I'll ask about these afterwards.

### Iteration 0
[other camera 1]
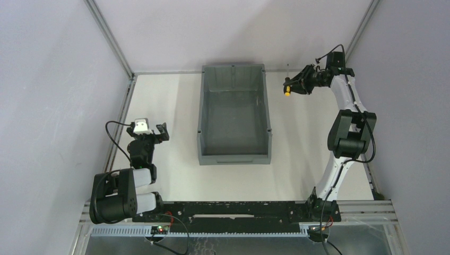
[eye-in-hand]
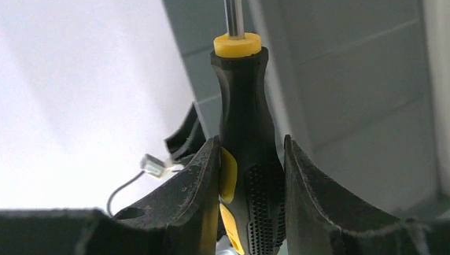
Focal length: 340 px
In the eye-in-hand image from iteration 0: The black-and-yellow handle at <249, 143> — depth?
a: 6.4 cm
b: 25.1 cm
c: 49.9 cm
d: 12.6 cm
d

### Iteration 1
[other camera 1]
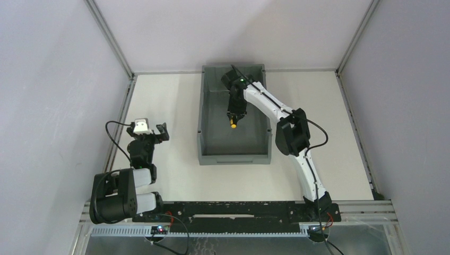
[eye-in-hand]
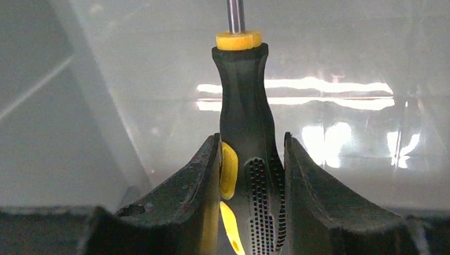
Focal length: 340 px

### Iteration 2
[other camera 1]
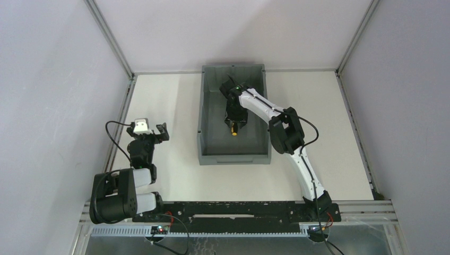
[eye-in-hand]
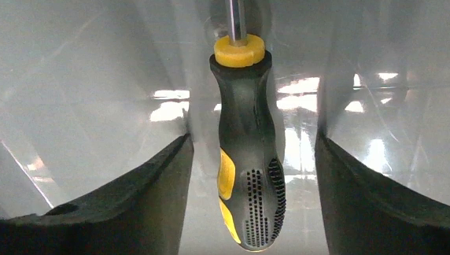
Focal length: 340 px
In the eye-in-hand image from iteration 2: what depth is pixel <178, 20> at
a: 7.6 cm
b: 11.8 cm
b
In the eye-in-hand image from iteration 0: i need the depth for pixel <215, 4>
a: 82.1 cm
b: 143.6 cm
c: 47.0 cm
c
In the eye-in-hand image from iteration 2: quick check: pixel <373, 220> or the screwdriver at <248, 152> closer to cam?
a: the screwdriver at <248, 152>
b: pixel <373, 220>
b
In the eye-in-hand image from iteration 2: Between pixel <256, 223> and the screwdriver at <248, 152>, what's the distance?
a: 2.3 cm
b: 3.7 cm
b
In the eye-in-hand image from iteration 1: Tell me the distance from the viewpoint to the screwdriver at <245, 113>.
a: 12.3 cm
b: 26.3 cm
a
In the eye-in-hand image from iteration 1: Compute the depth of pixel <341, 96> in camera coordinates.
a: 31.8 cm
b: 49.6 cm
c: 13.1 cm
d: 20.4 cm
d
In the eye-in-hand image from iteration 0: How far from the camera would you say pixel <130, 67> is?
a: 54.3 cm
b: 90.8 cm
b
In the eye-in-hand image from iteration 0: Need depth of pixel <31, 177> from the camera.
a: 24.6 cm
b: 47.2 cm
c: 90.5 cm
c
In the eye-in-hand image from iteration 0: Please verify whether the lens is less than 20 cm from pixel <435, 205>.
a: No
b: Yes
a
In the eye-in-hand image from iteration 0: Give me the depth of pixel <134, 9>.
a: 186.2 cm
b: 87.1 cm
b
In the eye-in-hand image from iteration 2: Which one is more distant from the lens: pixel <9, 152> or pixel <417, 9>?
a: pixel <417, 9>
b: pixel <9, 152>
b
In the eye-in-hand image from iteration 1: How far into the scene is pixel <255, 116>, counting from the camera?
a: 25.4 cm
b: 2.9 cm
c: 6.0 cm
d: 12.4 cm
d
